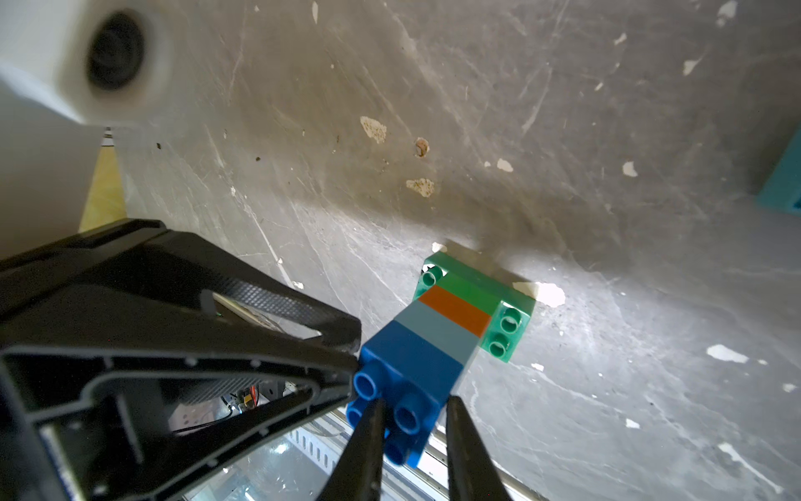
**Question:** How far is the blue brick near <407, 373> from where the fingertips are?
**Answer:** 1.5 cm

